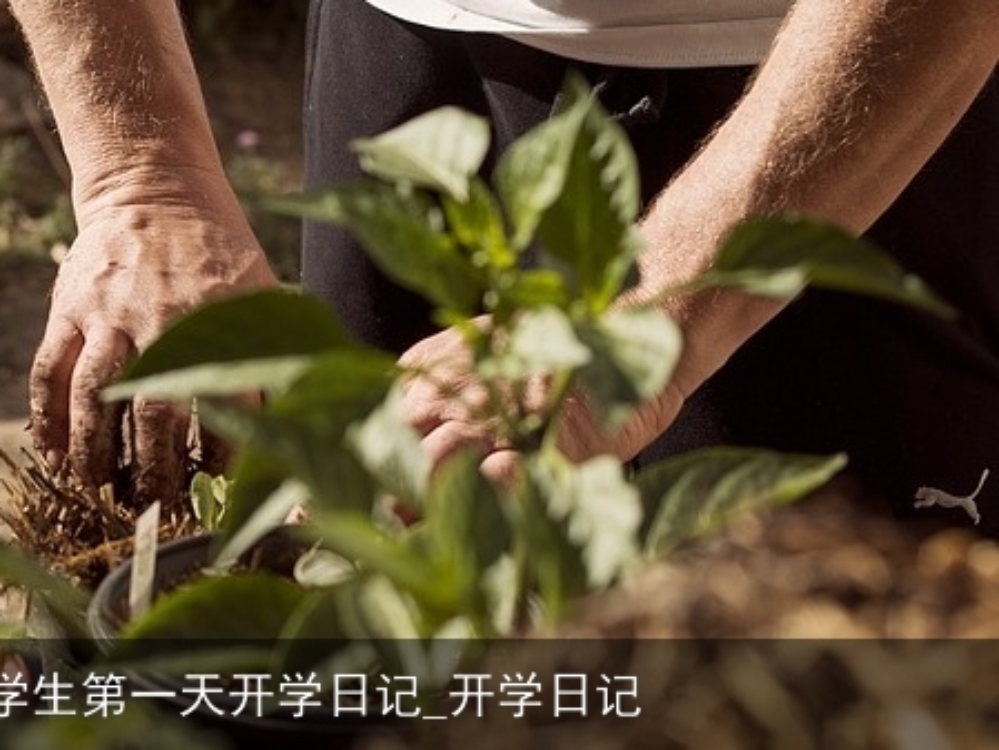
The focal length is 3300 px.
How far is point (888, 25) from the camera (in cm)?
213.9
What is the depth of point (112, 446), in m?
2.12
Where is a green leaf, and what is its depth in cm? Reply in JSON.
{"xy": [813, 263], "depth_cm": 150.8}
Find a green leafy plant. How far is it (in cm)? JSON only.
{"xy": [523, 332], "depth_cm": 151.6}
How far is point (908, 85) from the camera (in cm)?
214.6
